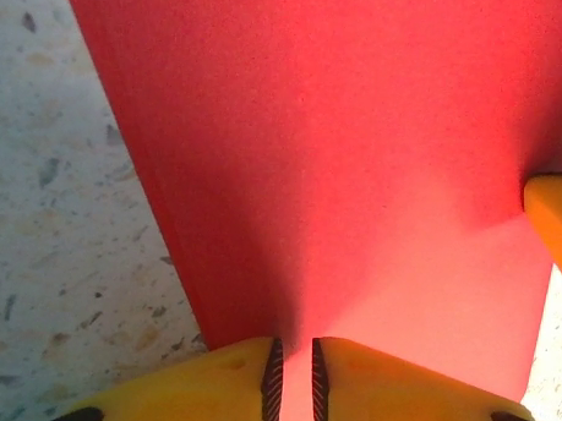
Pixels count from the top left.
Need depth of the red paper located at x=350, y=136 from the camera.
It's 0.081 meters away.
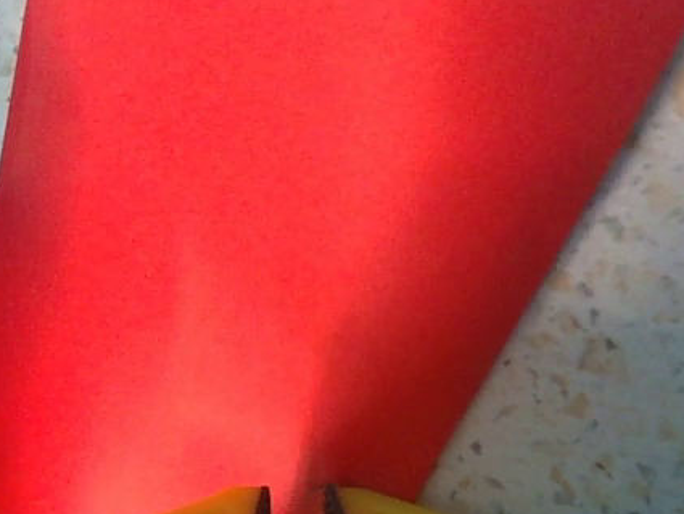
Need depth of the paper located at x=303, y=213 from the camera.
It's 0.086 meters away.
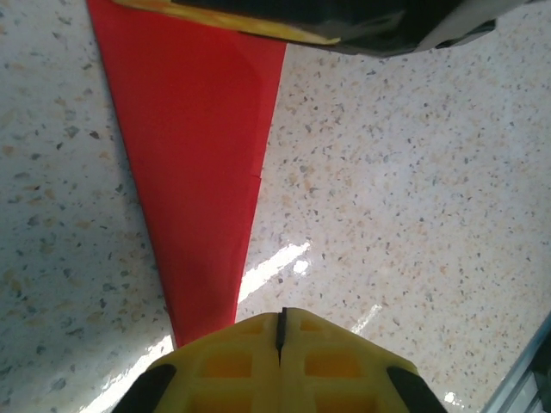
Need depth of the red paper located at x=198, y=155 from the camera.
It's 0.110 meters away.
